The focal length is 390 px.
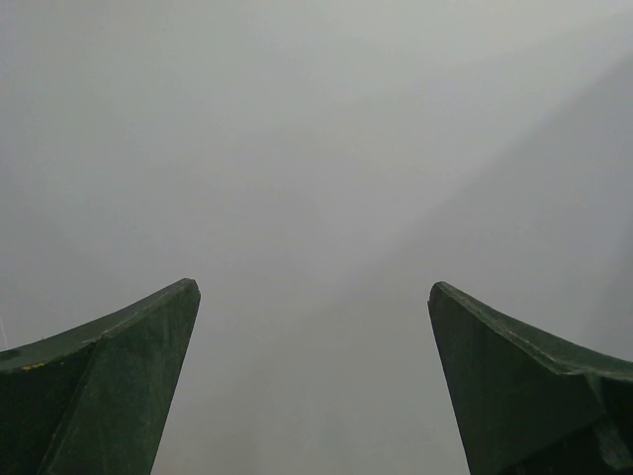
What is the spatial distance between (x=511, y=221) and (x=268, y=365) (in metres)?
0.36

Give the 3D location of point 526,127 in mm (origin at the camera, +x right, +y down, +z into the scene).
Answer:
(285, -159, 521)

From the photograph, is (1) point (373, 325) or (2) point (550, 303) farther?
(2) point (550, 303)

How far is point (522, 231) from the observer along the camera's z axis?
1.683 feet

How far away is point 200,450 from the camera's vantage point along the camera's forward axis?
40.3cm

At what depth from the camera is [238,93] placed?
1.408ft

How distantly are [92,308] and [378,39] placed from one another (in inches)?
17.55

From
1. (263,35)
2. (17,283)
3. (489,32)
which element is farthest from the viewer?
(489,32)

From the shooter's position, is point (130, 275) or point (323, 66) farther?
point (323, 66)

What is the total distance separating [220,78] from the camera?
16.75 inches

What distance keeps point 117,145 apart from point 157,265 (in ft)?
0.43

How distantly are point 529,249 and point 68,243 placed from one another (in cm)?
54.9

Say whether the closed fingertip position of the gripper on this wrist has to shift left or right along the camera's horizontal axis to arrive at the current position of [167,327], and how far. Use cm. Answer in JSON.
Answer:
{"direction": "left", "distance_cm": 4.4}

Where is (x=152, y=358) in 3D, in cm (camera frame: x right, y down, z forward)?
(-4.8, 3.4, 11.1)

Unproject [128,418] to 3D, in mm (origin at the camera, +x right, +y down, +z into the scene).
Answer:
(-49, 45, 98)

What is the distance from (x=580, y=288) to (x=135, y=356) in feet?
1.98

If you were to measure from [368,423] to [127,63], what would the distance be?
19.02 inches

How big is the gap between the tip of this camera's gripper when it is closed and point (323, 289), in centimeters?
29.1

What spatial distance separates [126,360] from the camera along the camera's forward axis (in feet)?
0.32

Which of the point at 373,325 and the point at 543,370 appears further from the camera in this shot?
the point at 373,325

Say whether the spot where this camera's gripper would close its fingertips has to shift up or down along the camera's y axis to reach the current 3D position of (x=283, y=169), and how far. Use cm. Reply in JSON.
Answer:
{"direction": "up", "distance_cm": 10.1}

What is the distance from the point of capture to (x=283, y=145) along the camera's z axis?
437 millimetres

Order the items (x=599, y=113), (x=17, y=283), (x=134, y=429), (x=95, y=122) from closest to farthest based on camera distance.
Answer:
(x=134, y=429) < (x=17, y=283) < (x=95, y=122) < (x=599, y=113)

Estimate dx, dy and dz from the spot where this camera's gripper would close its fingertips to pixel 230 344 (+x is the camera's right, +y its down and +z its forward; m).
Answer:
(-0.090, 0.090, 0.261)

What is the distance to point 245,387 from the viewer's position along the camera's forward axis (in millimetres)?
414

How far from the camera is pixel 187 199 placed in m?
0.41

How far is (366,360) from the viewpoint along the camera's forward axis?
451 mm
